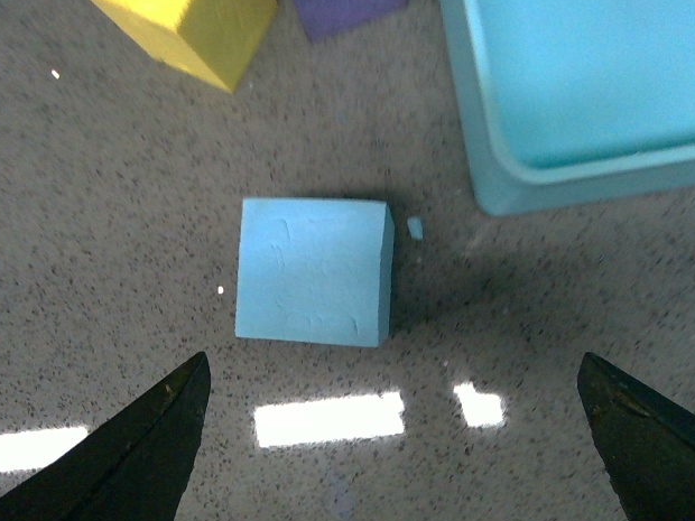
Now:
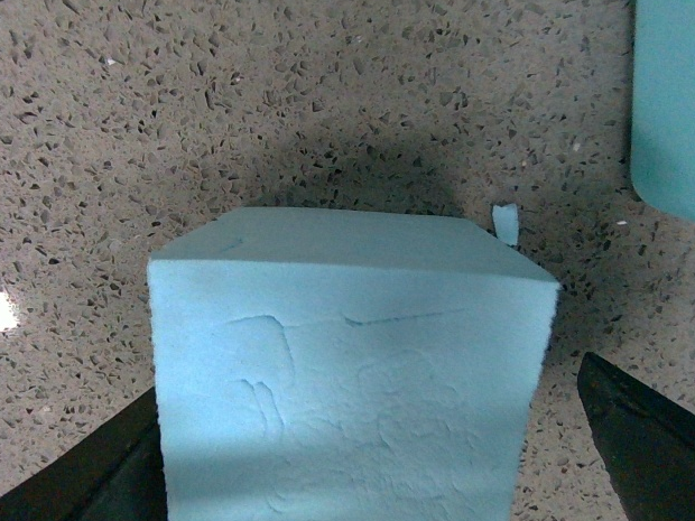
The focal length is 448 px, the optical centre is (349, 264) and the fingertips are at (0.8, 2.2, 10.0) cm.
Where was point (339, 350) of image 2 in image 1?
[307, 232]
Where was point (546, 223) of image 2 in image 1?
[437, 227]
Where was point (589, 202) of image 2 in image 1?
[459, 215]
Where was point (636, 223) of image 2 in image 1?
[485, 225]
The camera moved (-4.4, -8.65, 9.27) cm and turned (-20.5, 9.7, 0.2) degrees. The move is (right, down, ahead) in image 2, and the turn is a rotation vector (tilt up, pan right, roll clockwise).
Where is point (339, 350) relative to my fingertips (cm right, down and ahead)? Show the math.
Match in image 1: (307, 232)
Lens distortion: small
Without the rotation = (307, 232) rotated by (20.5, -9.7, -0.2) degrees = (219, 55)
Shift in y = 55 - 350 = -295 px
Pixels from centre = 55 - 264 = -209 px
Depth = (focal length * move down - pixels from centre * move ahead) / shift = (448 * (-8.65) - (-209) * 9.27) / (-295) = (-3875.2 - (-1937.43)) / (-295) = -1937.77 / (-295) = 6.6 cm
Right of the camera = (x - centre x) * depth / focal length = (339 - 349) * 6.6 / 448 = -0.1 cm
Down from the camera = (y - centre y) * depth / focal length = (350 - 264) * 6.6 / 448 = 1.3 cm
Offset = (right, down, depth) - fingertips = (-0.1, 1.3, 6.6) - (0.8, 2.2, 10.0) = (-0.9, -0.9, -3.4) cm
Between the fingers? no
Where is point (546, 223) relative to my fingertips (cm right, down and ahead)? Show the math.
Match in image 1: (437, 227)
Lens distortion: small
Without the rotation = (437, 227) rotated by (20.5, -9.7, -0.2) degrees = (364, 55)
Shift in x = 364 - 546 = -182 px
Pixels from centre = 364 - 349 = 15 px
Depth = (focal length * move right - pixels from centre * move ahead) / shift = (448 * (-4.4) - 15 * 9.27) / (-182) = (-1971.2 - 139.05) / (-182) = -2110.25 / (-182) = 11.6 cm
Right of the camera = (x - centre x) * depth / focal length = (546 - 349) * 11.6 / 448 = 5.1 cm
Down from the camera = (y - centre y) * depth / focal length = (223 - 264) * 11.6 / 448 = -1.1 cm
Offset = (right, down, depth) - fingertips = (5.1, -1.1, 11.6) - (0.8, 2.2, 10.0) = (4.3, -3.3, 1.6) cm
Between the fingers? no
